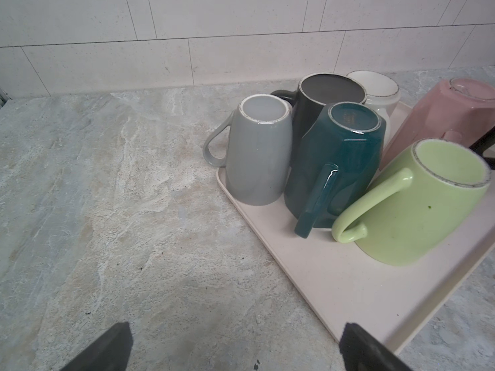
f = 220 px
Q1. Would a small move of the gripper to the camera's right take it farther from the pink mug @ (458, 111)?
A1. No.

Q2. With y measured upward from the image's bottom edge, which of the green mug @ (427, 190) or the pink mug @ (458, 111) comes first when sorting by y ascending?
A2. The green mug.

Q3. On a centred gripper, which side is a bumper pad against the pink mug @ (458, 111) least needed, left or right?
A3. Left.

Q4. With a dark bar growing down from the image's top, would the green mug @ (427, 190) stay uncovered longer than the pink mug @ (458, 111)?
A4. Yes.

